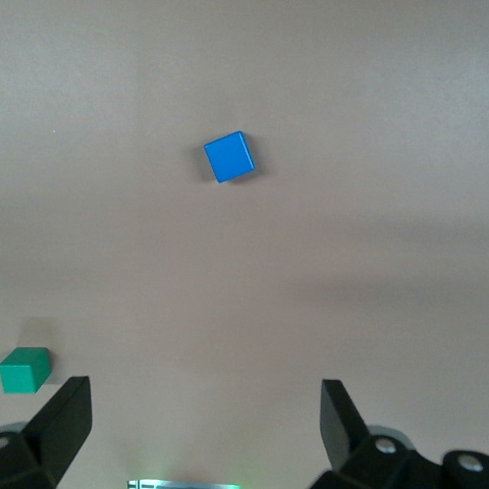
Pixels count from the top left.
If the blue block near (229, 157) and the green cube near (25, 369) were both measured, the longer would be the green cube.
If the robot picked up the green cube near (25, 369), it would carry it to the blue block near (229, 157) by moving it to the right in the frame.
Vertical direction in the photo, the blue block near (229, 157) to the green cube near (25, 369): down.
